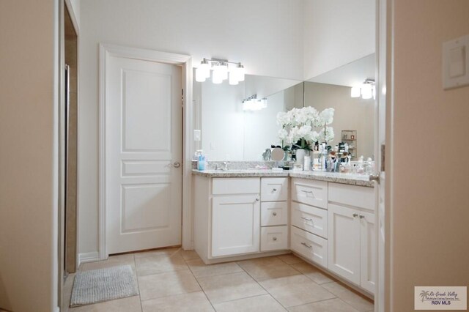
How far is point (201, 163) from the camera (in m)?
2.979
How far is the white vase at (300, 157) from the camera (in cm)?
333.2
